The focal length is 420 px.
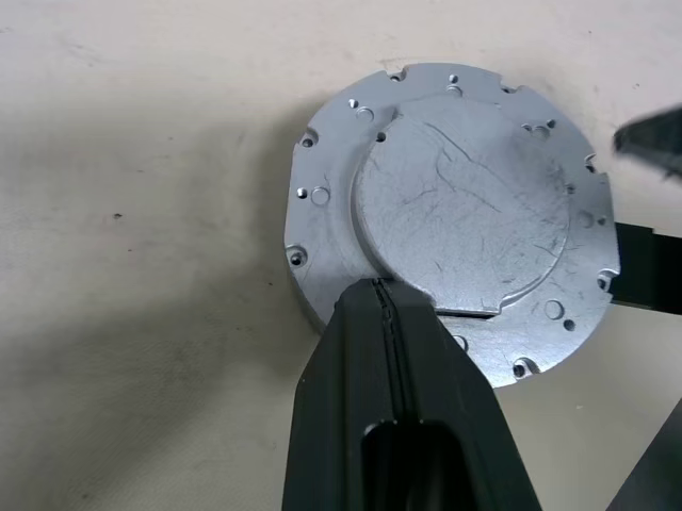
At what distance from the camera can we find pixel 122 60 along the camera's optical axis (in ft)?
0.45

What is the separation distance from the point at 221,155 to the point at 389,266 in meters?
0.07

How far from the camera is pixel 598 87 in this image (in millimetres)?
235

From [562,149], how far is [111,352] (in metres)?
0.14

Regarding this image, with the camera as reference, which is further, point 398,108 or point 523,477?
point 398,108

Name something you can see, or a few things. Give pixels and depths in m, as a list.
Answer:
- ribbed-rim grey lid [457,213]: 0.111 m

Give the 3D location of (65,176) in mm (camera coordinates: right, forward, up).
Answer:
(-78, 118, 23)

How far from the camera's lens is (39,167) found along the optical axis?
11.6 centimetres

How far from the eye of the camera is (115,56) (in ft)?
0.45

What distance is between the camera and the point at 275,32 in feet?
0.54

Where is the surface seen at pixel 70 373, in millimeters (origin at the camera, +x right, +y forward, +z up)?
(-67, 103, -29)

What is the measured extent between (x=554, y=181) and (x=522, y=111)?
0.03 meters

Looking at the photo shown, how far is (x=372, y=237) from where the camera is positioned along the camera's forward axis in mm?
108

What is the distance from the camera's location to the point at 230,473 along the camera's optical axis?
0.354ft

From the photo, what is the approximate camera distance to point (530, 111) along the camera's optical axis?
13.2 cm

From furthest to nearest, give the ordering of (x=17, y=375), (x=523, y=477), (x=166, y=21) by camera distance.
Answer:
(x=166, y=21) → (x=17, y=375) → (x=523, y=477)

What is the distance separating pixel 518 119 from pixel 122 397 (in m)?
0.14

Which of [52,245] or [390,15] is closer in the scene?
[52,245]
